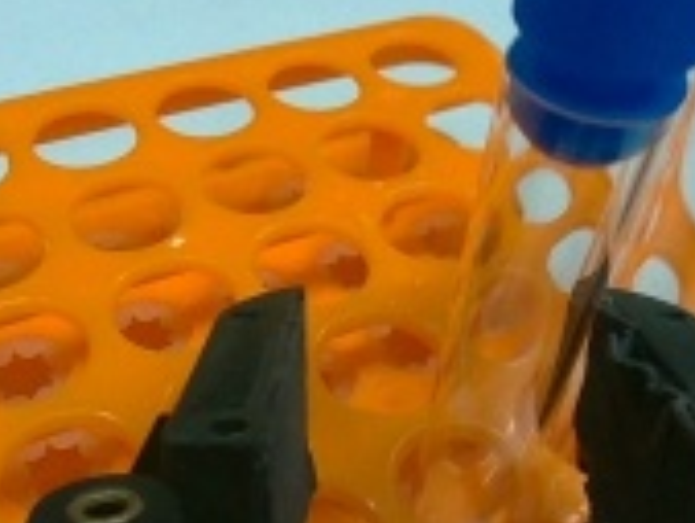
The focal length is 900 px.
Prompt: What's the camera depth reading for the point at 55,47? A rough figure will do.
Response: Looks like 273 mm.

Prompt: What's the camera depth reading for the point at 495,290? A rough figure will do.
Response: Looks like 83 mm.

Prompt: What's the camera depth reading for the point at 368,269? A rough figure will do.
Response: Looks like 144 mm.

